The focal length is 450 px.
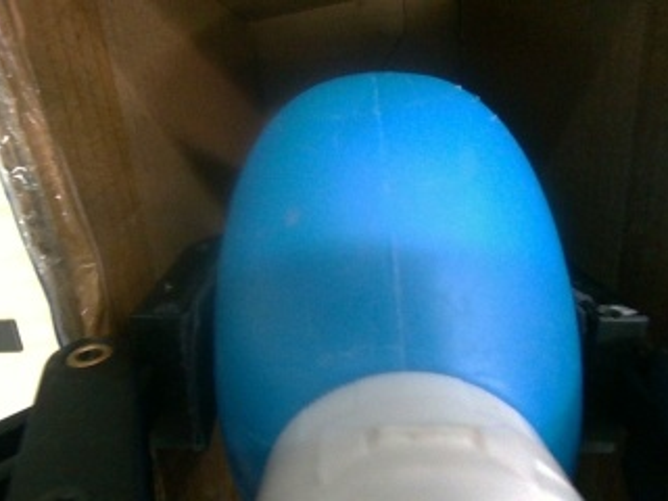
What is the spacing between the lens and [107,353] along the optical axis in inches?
2.70

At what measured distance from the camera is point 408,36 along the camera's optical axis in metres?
0.207

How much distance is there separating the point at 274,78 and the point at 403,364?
0.180 m

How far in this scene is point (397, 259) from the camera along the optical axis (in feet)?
0.220

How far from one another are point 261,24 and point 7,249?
18.6cm

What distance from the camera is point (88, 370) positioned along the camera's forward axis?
0.065 metres

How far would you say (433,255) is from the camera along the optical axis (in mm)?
68

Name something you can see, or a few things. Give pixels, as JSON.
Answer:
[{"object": "white cap", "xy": [418, 449]}]

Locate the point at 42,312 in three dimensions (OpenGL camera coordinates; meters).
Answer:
(-0.170, -0.036, -0.257)

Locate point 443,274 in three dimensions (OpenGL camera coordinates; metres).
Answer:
(0.016, -0.004, -0.067)

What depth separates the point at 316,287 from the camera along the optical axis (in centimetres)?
6.8

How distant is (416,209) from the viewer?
0.069 metres

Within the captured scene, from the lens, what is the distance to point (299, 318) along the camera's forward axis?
6.8cm
